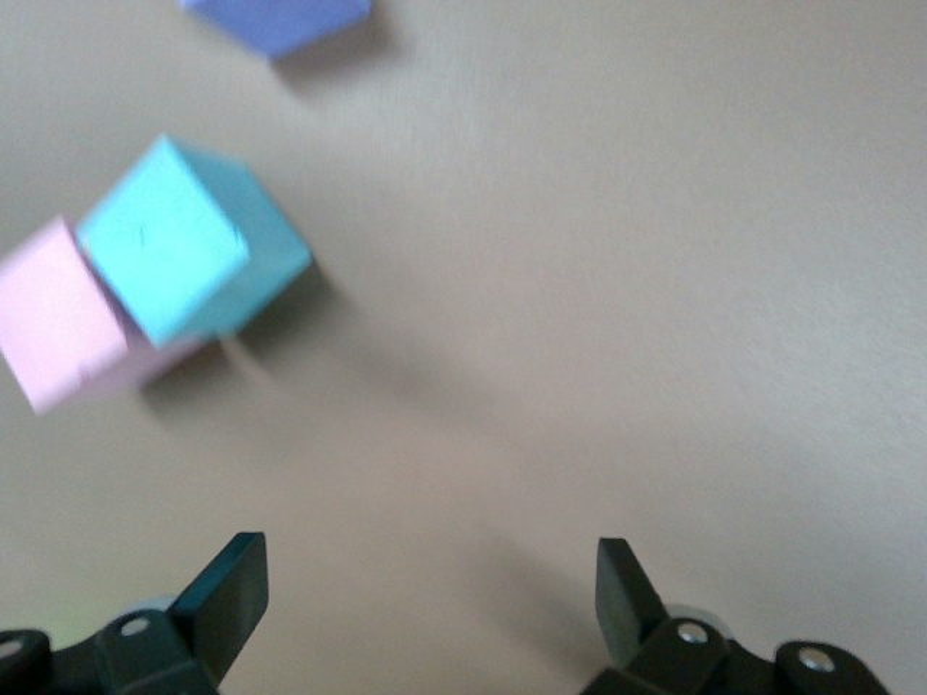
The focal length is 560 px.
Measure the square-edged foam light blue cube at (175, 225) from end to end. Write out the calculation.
True size ≈ 8.6 cm
Edge pixels: (131, 170), (250, 318)
Apparent size = sqrt((250 - 131)^2 + (318 - 170)^2) = 190 px
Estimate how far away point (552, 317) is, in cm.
26.5
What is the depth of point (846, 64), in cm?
23.0
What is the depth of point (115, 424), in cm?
31.7
